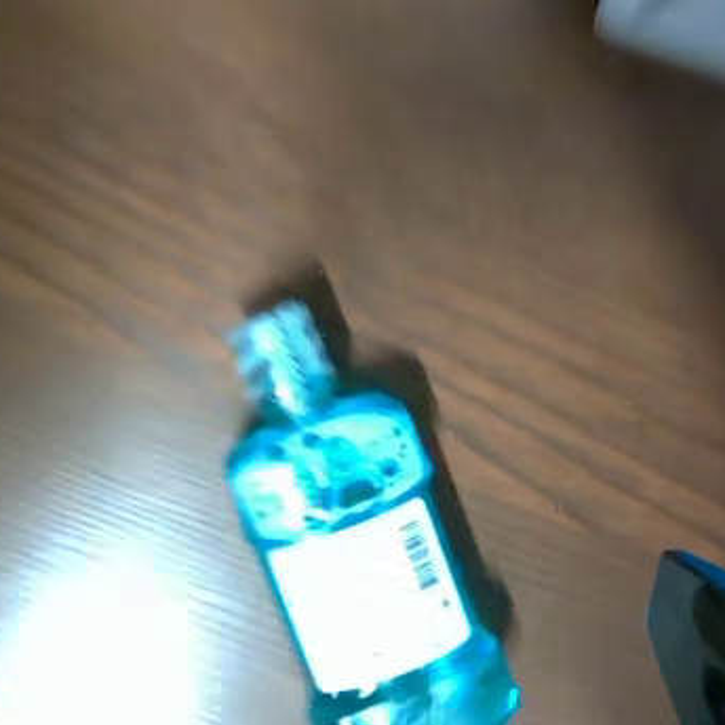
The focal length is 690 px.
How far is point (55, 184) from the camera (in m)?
0.26
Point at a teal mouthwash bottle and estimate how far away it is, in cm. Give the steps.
Location: (327, 464)
Edge pixels: (266, 568), (434, 504)
Size in the image = √((434 − 266)² + (568 − 504)²) = 180 px
Actual size ≈ 6.3 cm
Depth = focal length × actual size ÷ size in the image = 690 × 6.3 ÷ 180 = 24.1 cm
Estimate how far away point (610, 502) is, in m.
0.28
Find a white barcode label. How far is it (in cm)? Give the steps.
Location: (365, 582)
Edge pixels: (295, 629), (449, 570)
Size in the image = √((449 − 295)² + (629 − 570)²) = 165 px
Actual size ≈ 5.8 cm
Depth = focal length × actual size ÷ size in the image = 690 × 5.8 ÷ 165 = 24.3 cm
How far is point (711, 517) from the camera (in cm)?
27.6
